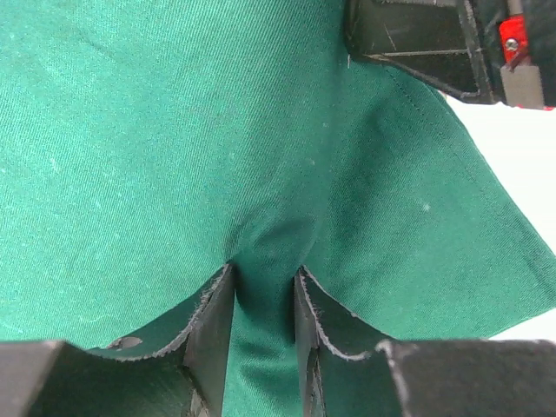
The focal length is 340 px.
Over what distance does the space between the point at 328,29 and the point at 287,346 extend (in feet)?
0.42

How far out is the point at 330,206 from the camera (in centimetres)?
15.4

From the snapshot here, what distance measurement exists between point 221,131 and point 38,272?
0.11 m

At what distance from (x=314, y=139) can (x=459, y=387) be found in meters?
0.11

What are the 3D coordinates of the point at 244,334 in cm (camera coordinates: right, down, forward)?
(-1.8, 5.5, 15.2)

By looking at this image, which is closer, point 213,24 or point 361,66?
point 213,24

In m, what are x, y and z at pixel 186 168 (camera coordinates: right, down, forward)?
(-0.038, -0.017, 0.132)

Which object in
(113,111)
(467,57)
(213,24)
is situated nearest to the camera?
(467,57)

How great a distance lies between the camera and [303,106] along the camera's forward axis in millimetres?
120

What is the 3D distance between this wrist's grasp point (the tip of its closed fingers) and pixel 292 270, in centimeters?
1.7

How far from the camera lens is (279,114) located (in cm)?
11.7

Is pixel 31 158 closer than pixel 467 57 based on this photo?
No

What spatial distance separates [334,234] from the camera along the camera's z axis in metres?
0.16

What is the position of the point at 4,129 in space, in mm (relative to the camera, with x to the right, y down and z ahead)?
(-111, -32, 134)

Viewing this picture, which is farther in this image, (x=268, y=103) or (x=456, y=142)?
(x=456, y=142)

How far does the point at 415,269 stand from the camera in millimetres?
165

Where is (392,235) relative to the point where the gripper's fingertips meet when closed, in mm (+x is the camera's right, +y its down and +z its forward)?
(60, -13, 12)

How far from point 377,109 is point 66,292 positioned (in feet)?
0.54

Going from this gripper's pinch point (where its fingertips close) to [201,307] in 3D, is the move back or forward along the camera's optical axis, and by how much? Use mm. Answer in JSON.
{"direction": "back", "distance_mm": 55}

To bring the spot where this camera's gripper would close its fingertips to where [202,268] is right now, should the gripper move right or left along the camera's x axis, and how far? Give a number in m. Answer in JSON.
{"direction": "left", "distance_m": 0.027}

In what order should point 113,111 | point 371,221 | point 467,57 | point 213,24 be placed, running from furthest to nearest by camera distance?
point 371,221
point 113,111
point 213,24
point 467,57

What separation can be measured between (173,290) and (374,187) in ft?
0.34

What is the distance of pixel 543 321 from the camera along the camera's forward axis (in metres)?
0.17

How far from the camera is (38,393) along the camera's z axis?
0.03m

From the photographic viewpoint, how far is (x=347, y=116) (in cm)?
14.1

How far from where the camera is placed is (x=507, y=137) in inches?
5.76
